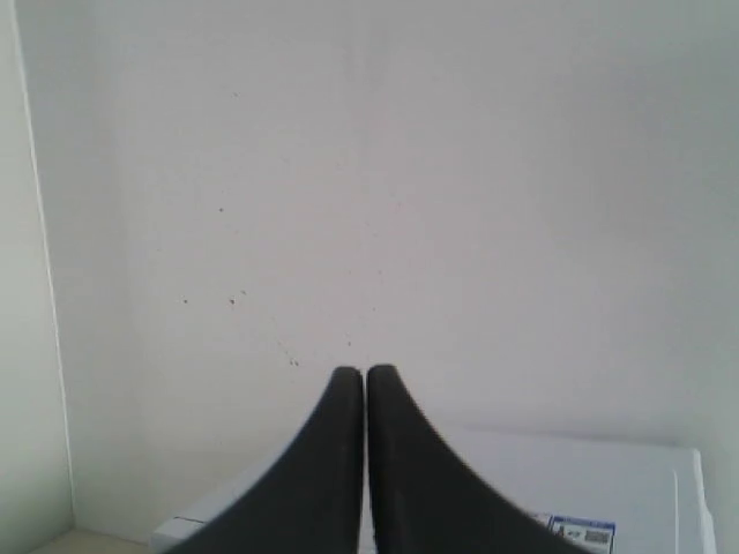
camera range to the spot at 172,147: 794 millimeters
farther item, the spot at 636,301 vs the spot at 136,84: The spot at 136,84
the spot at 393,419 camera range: 92 millimeters
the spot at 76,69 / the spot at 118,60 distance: 86 millimeters
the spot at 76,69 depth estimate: 845 millimeters
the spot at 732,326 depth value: 547 millimeters
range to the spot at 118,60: 807 millimeters
